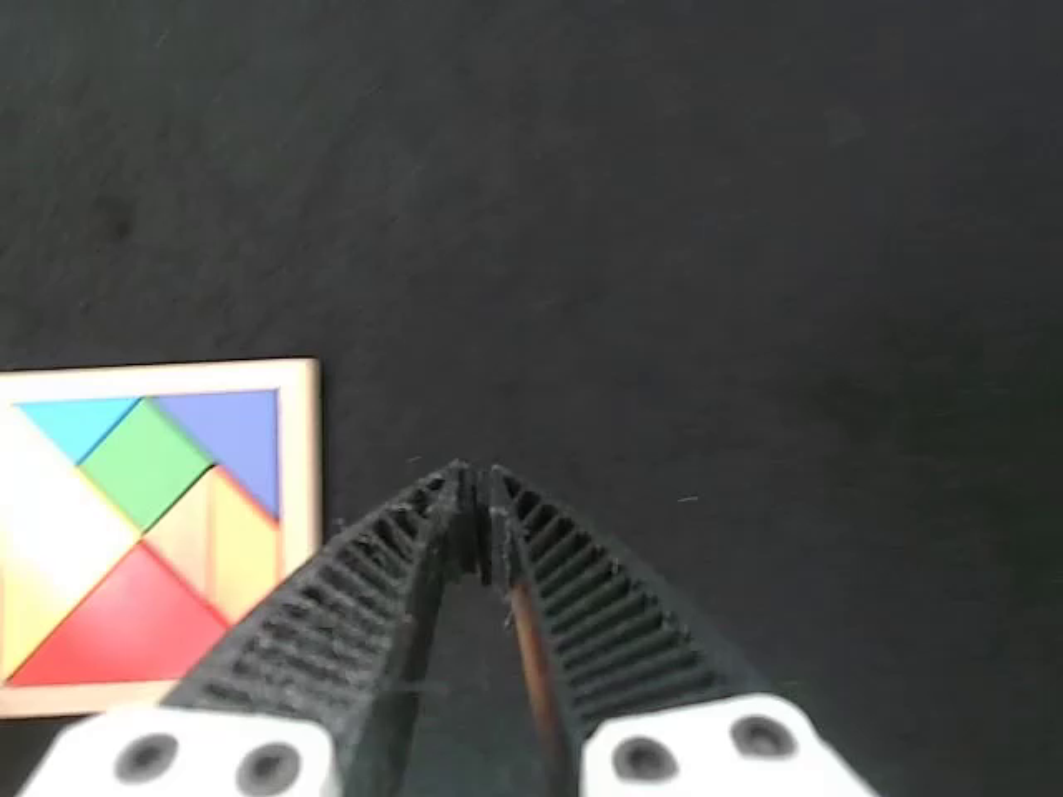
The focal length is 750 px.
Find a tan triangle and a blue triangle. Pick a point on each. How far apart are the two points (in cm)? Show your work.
Tan triangle: at (178, 535), depth ≈ 27.6 cm
Blue triangle: at (75, 424), depth ≈ 27.8 cm
Offset across the image ≈ 5.6 cm
Depth offset = 27.8 − 27.6 = 0.2 cm
Total distance = √(offset across the image² + depth offset²) = √(5.6² + 0.2²) = 5.6 cm
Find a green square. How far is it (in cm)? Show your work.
Position in the image: (145, 464)
Opposite edges: (110, 498), (178, 430)
Apparent size = √((178 − 110)² + (498 − 430)²) = 96 px
Real size ≈ 3.5 cm
Depth = focal length × real size ÷ apparent size = 750 × 3.5 ÷ 96 = 27.3 cm
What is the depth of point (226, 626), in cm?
27.3
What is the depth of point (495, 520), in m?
0.119
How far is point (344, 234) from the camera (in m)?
0.283
